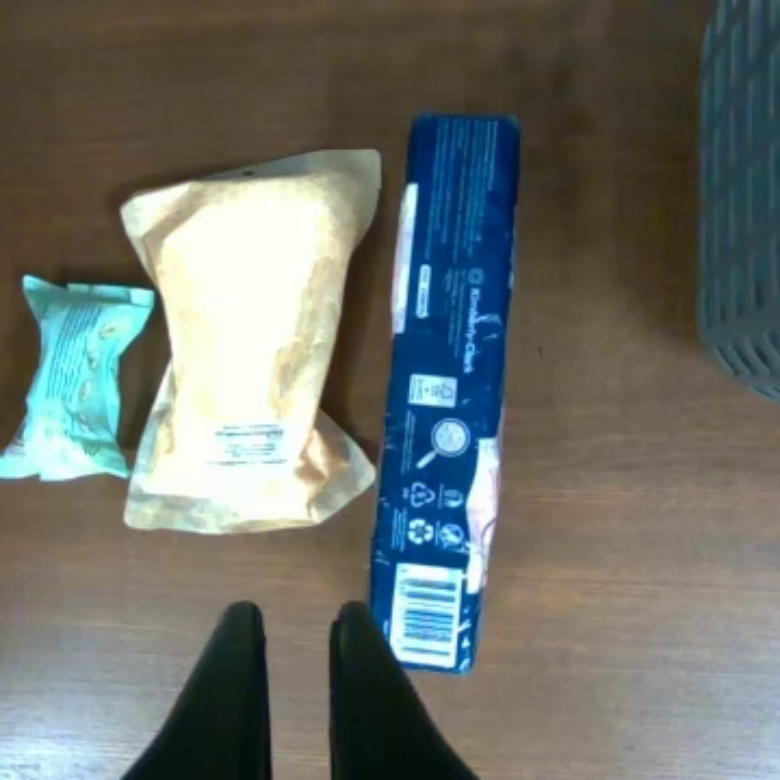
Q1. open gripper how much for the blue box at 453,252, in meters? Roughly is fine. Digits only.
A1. 0.05

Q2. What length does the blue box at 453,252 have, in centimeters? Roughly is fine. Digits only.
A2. 26

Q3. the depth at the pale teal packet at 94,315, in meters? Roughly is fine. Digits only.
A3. 0.41

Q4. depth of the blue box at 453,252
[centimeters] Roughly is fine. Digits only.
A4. 34

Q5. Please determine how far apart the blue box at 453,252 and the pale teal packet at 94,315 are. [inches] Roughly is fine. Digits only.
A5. 8

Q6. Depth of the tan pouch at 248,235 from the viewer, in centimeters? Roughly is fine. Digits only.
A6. 40

